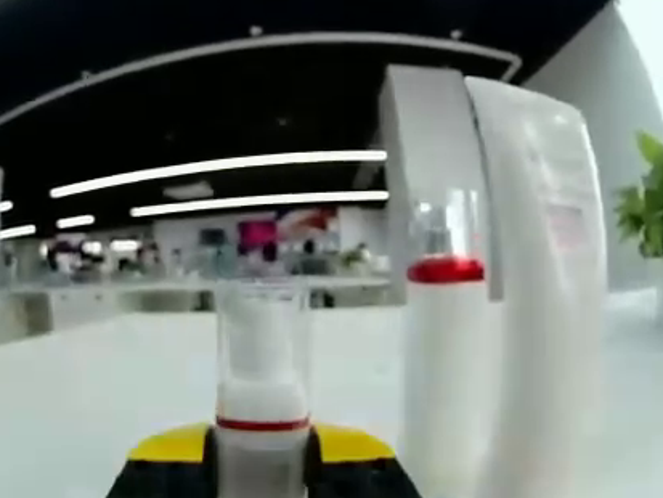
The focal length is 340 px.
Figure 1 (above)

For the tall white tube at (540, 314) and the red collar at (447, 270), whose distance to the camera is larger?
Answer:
Looking at the tall white tube at (540, 314) and the red collar at (447, 270), the one further back is the red collar.
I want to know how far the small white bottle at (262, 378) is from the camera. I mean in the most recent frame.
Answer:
The estimated depth of the small white bottle at (262, 378) from the camera is 3.5 inches.
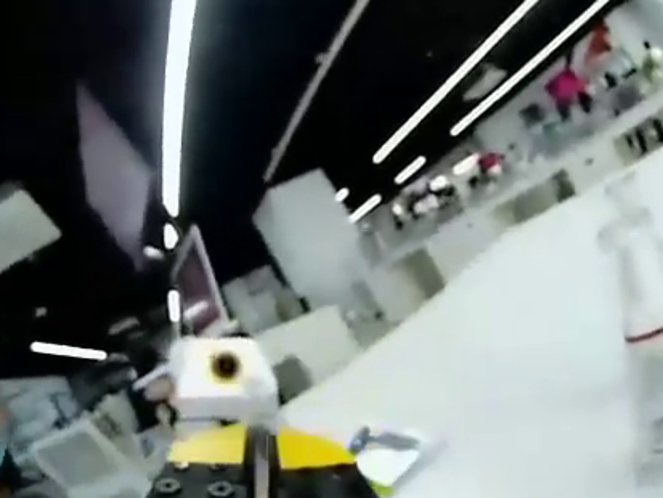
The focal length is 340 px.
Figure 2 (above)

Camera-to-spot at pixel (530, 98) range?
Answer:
The camera sees the spot at pixel (530, 98) at a depth of 152.0 inches.
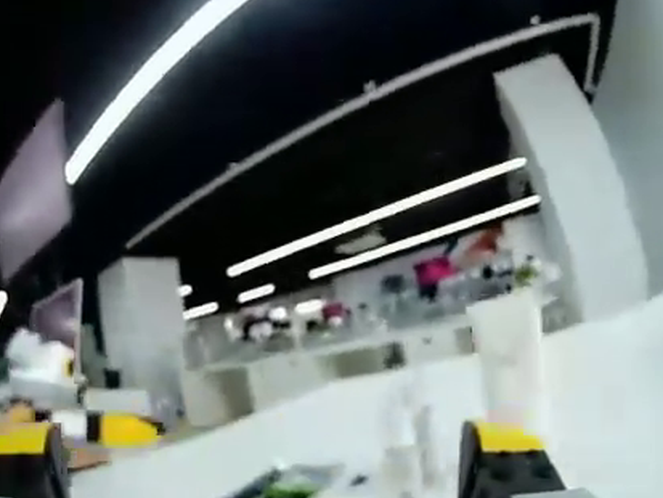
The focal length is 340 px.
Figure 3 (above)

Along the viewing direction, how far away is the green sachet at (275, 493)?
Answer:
The distance from the camera to the green sachet at (275, 493) is 13.7 inches.
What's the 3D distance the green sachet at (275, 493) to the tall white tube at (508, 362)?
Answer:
Measured point to point, the green sachet at (275, 493) and the tall white tube at (508, 362) are 12.9 inches apart.
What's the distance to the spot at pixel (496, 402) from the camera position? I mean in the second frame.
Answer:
The distance between the lens and the spot at pixel (496, 402) is 10.0 inches.
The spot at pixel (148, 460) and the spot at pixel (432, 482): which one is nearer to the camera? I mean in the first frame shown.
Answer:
Between the spot at pixel (148, 460) and the spot at pixel (432, 482), the one more in the foreground is the spot at pixel (148, 460).
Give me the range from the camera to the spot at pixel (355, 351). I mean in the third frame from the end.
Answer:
Seen from the camera, the spot at pixel (355, 351) lies at a depth of 20.2 inches.
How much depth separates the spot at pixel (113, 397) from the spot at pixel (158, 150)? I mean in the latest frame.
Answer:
Relative to the camera, the spot at pixel (158, 150) is deeper than the spot at pixel (113, 397) by 48.3 inches.
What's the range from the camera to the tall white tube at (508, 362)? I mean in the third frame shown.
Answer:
The z-distance from the camera to the tall white tube at (508, 362) is 8.7 inches.
